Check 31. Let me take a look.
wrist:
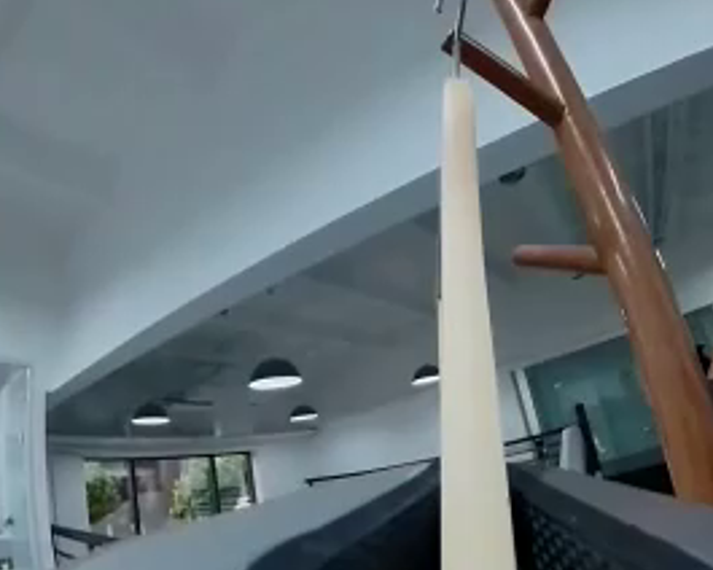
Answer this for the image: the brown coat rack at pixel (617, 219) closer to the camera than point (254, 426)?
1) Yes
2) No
1

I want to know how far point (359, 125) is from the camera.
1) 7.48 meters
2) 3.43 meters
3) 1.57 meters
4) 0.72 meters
3

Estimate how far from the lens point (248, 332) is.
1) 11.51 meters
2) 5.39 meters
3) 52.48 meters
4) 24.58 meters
2

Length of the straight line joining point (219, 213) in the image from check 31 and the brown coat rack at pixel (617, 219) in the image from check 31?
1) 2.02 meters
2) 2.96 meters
1

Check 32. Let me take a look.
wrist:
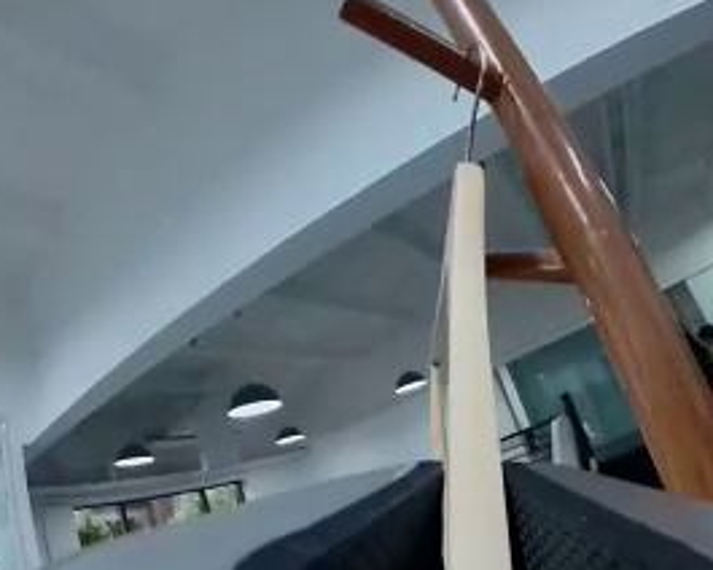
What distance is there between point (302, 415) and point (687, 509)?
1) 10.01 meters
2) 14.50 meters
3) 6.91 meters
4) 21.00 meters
3

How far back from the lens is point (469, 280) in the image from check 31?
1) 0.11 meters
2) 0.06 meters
1

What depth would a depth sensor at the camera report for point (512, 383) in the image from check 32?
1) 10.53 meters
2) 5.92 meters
2

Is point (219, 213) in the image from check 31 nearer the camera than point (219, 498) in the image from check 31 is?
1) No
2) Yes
2

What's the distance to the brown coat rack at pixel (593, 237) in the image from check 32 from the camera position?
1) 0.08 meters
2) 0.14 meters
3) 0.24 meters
2

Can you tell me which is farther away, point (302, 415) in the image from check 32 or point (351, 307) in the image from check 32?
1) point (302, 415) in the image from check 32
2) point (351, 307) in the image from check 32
1

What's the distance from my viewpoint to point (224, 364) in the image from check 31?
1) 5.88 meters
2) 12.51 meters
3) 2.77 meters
1

